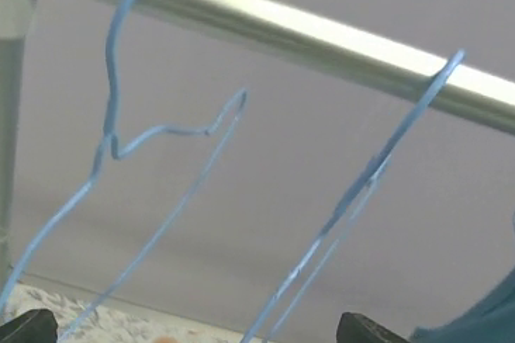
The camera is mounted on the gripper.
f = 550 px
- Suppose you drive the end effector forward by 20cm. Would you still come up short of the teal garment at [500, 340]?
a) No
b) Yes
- a
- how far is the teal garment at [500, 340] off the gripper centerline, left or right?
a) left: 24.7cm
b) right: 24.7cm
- b
